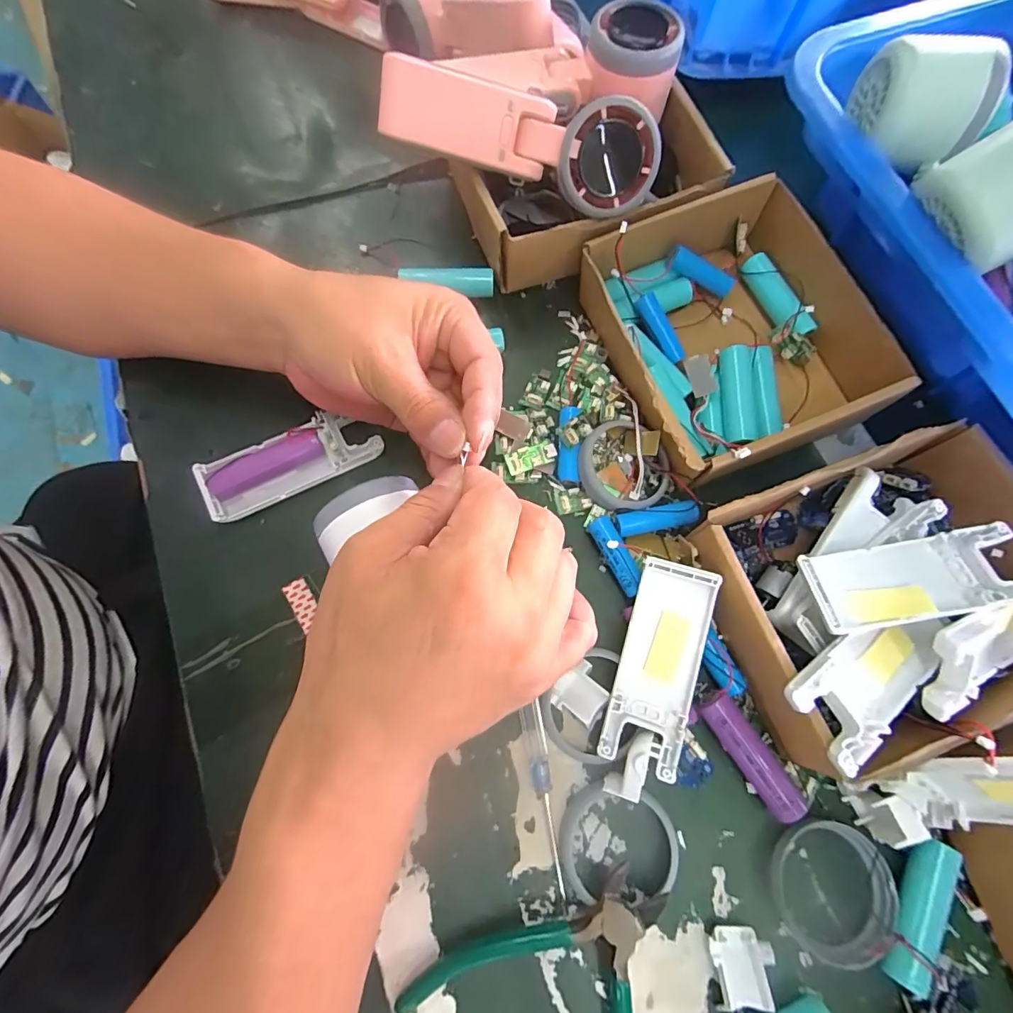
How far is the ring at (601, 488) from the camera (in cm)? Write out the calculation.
Edge pixels: (623, 419), (623, 511)
True size ≈ 5.6 cm
Apparent size = 511 − 419 = 92 px
Focal length ≈ 480 px
Distance = focal length × true size ÷ apparent size = 480 × 5.6 ÷ 92 = 29.2 cm
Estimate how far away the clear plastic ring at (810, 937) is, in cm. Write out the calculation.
Edge pixels: (833, 820), (833, 968)
True size ≈ 7.3 cm
Apparent size = 968 − 820 = 148 px
Distance = focal length × true size ÷ apparent size = 480 × 7.3 ÷ 148 = 23.7 cm
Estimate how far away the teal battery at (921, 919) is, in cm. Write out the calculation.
Edge pixels: (939, 841), (903, 988)
True size ≈ 7.4 cm
Apparent size = √((939 − 903)² + (988 − 841)²) = 151 px
Distance = focal length × true size ÷ apparent size = 480 × 7.4 ÷ 151 = 23.5 cm
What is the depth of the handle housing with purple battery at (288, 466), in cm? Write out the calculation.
Edge pixels: (206, 508), (378, 435)
True size ≈ 11.2 cm
Apparent size = √((378 − 206)² + (508 − 435)²) = 187 px
Distance = focal length × true size ÷ apparent size = 480 × 11.2 ÷ 187 = 28.7 cm
